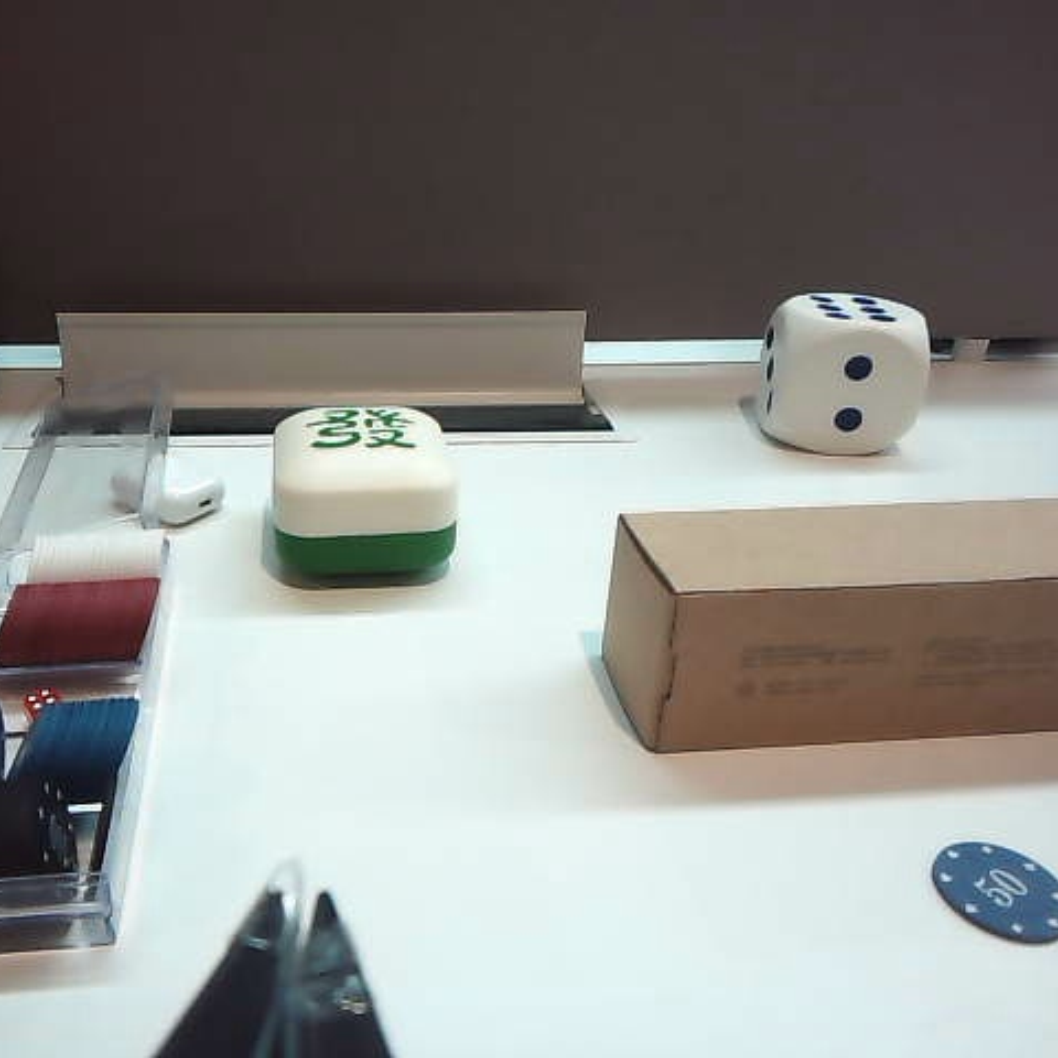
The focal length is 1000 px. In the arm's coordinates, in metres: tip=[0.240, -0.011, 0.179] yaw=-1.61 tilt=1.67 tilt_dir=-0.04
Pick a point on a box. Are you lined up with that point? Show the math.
Box: pixel (904, 618)
Where the gripper would land if lowered vertically: below the image
Offset right in the image ≈ 0.183 m
Offset up in the image ≈ 0.239 m
Image right, in the arm's axes = (cos(yaw), sin(yaw)) = (cos(-1.61), sin(-1.61)) = (-0.039, -0.999)
Image up, in the arm's axes = (-sin(yaw), cos(yaw)) = (0.999, -0.039)
Move = offset right × image right + offset up × image up = 0.183 × (-0.039, -0.999) + 0.239 × (0.999, -0.039) = (0.232, -0.192) m
Goal = tip + move = (0.240, -0.011) + (0.232, -0.192) = (0.472, -0.203) m
Distance to move = √(0.232² + (-0.192)²) = 0.301 m
Lined up (within 0.02 m)? 0.301 ≥ 0.02, so no
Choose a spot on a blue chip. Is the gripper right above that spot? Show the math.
Blue chip: pixel (992, 887)
Where the gripper would land if lowered vertically: below the image
Offset right in the image ≈ 0.188 m
Offset up in the image ≈ 0.171 m
Image right, in the arm's axes = (cos(yaw), sin(yaw)) = (cos(-1.61), sin(-1.61)) = (-0.039, -0.999)
Image up, in the arm's axes = (-sin(yaw), cos(yaw)) = (0.999, -0.039)
Move = offset right × image right + offset up × image up = 0.188 × (-0.039, -0.999) + 0.171 × (0.999, -0.039) = (0.163, -0.194) m
Goal = tip + move = (0.240, -0.011) + (0.163, -0.194) = (0.403, -0.205) m
Distance to move = √(0.163² + (-0.194)²) = 0.253 m
Lined up (within 0.02 m)? 0.253 ≥ 0.02, so no
